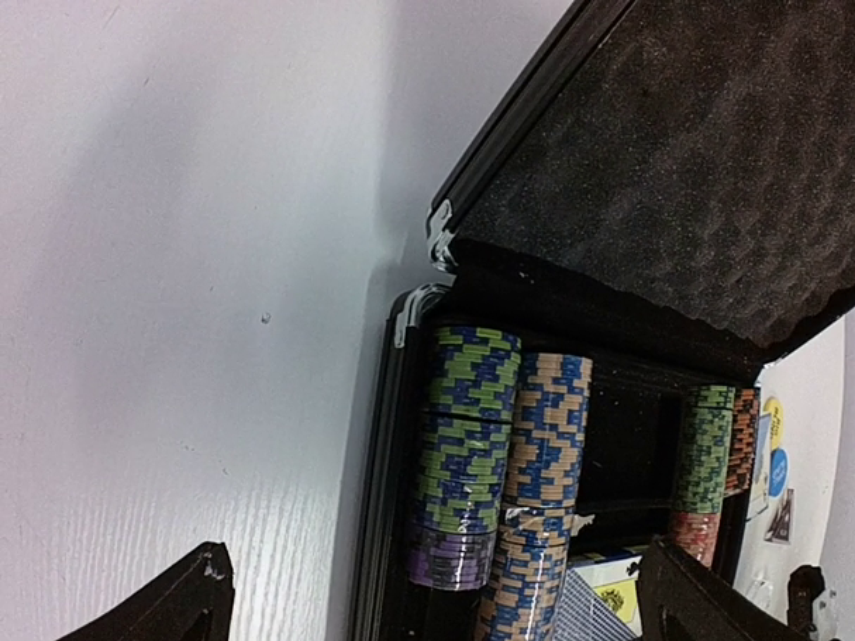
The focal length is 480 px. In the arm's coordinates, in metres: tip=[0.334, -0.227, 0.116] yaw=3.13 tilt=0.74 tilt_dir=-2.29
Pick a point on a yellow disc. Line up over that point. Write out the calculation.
Yellow disc: pixel (775, 428)
Going straight down, the gripper lands at: (300, 478)
Gap right in the image ~ 0.438 m
Gap up in the image ~ -0.015 m (measured parallel to the ground, though from here the point appears above the landing spot)
Image right, in the arm's axes = (cos(yaw), sin(yaw)) = (cos(3.13), sin(3.13)) = (-1.000, 0.012)
Image up, in the arm's axes = (-sin(yaw), cos(yaw)) = (-0.012, -1.000)
Move = gap right * image right + gap up * image up = 0.438 * (-1.000, 0.012) + (-0.015) * (-0.012, -1.000) = (-0.438, 0.020) m
Target = tip + move = (0.334, -0.227) + (-0.438, 0.020) = (-0.104, -0.207) m
Length of the move = sqrt((-0.438)**2 + 0.020**2) = 0.438 m
Lined up before moving (within 0.02 m)? 0.438 >= 0.02, so no
